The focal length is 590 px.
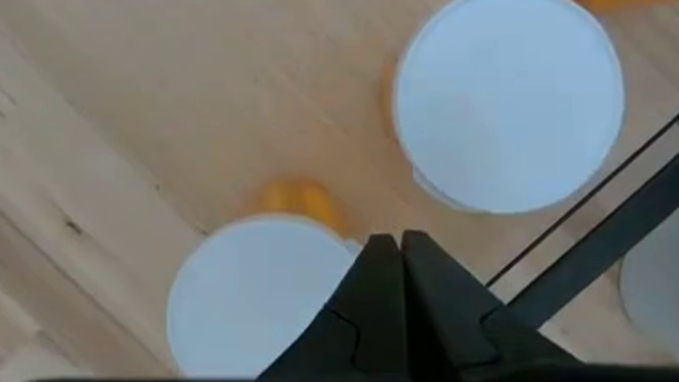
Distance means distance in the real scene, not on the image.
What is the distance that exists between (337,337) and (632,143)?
148 millimetres

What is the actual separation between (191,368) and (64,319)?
10.25 inches

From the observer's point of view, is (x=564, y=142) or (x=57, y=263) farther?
(x=57, y=263)

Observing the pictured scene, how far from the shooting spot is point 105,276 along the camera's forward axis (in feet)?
1.117

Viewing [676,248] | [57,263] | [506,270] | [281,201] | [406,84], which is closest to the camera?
[406,84]

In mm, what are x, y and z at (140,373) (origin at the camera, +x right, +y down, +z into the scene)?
(-119, 108, 353)

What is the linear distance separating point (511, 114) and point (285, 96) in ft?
0.272

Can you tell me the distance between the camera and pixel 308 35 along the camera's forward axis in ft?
0.568

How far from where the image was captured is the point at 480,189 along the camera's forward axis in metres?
0.115

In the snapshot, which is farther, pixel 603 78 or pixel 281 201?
pixel 281 201

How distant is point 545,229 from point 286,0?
106 millimetres

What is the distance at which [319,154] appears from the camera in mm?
180

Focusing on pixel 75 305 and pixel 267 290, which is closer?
pixel 267 290

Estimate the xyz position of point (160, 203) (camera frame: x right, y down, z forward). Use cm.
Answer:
(-10.2, 0.7, 33.2)

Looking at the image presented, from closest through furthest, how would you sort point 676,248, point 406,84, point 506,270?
1. point 406,84
2. point 506,270
3. point 676,248

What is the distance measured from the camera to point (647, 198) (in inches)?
6.14

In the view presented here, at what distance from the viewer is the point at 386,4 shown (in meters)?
0.172

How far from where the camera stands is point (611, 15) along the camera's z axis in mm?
173

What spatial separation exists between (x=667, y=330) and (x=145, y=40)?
0.293 m

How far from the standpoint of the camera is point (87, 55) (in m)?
0.173

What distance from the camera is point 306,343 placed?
0.221 ft

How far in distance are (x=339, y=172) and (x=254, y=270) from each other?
6.8 centimetres

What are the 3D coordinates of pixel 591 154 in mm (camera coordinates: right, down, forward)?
(49, -7, 114)
